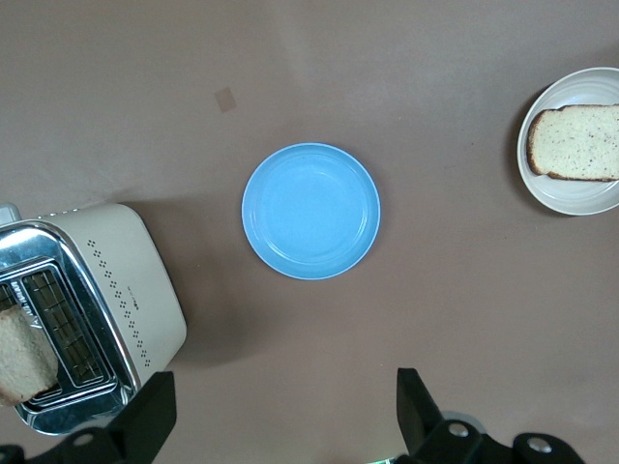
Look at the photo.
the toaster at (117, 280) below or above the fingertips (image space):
Above.
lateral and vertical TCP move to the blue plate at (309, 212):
0.6 centimeters right; 6.3 centimeters up.
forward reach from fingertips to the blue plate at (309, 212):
39.5 centimeters.
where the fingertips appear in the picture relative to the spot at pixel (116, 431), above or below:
Above.
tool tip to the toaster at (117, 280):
35.7 centimeters.
